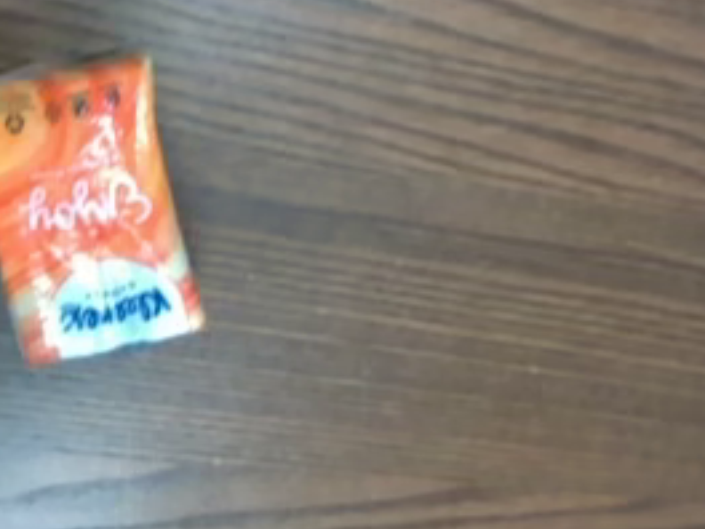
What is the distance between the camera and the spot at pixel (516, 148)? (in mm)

Approx. 279 mm

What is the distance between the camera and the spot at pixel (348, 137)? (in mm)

Approx. 260 mm

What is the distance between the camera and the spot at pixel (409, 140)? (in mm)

Approx. 267 mm

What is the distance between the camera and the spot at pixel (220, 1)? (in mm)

Approx. 236 mm

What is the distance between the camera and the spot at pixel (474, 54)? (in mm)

Approx. 265 mm

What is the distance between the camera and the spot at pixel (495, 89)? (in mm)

Approx. 271 mm

